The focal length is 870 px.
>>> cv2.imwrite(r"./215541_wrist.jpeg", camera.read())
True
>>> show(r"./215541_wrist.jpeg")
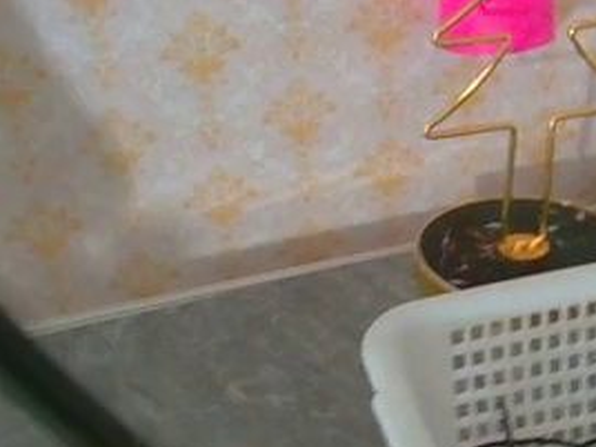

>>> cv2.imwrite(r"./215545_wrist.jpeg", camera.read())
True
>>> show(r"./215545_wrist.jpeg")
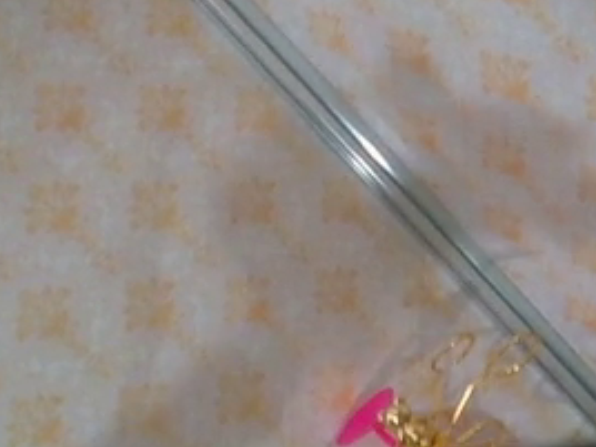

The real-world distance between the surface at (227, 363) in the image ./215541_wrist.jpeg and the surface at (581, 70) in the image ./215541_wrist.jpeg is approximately 39 centimeters.
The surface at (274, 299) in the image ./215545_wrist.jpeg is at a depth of 83 centimeters.
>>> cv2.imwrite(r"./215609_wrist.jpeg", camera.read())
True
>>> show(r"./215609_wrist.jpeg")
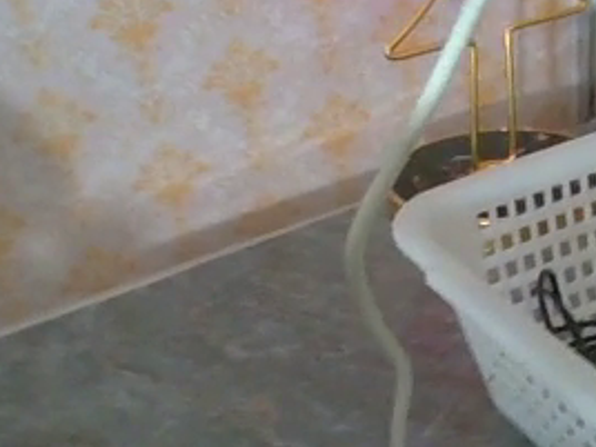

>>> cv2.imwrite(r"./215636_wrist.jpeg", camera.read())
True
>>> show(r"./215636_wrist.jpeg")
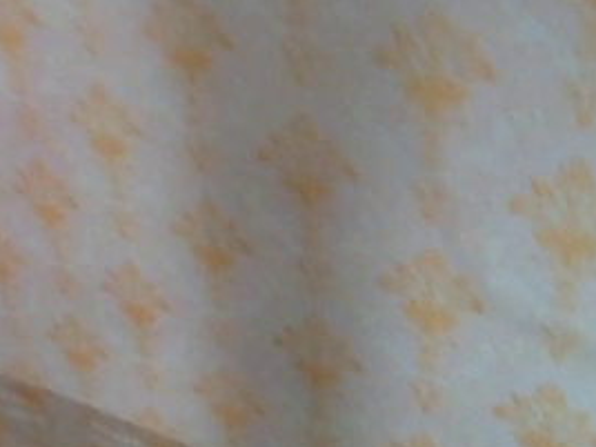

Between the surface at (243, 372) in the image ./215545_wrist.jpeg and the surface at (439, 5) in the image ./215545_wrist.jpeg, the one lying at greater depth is the surface at (243, 372) in the image ./215545_wrist.jpeg.
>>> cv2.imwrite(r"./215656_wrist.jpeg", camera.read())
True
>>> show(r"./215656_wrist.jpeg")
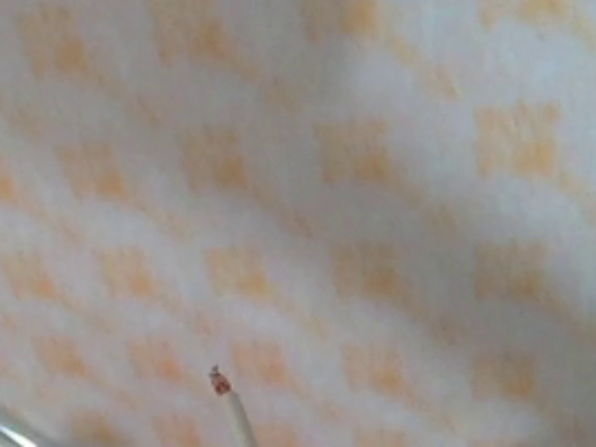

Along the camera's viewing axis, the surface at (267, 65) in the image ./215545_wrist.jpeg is 86 centimeters out.
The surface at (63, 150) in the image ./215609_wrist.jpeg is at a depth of 62 centimeters.
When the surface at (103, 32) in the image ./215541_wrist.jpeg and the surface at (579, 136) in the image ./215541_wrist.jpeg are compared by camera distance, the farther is the surface at (579, 136) in the image ./215541_wrist.jpeg.
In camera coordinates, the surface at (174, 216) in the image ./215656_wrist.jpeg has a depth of 60 centimeters.
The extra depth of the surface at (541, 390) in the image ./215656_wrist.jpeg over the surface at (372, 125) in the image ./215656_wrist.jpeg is 9 centimeters.
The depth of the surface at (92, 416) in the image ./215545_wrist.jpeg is 76 centimeters.
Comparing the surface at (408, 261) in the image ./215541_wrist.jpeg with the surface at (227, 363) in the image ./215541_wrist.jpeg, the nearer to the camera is the surface at (227, 363) in the image ./215541_wrist.jpeg.
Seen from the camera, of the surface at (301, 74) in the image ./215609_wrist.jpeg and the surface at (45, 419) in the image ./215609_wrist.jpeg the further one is the surface at (301, 74) in the image ./215609_wrist.jpeg.
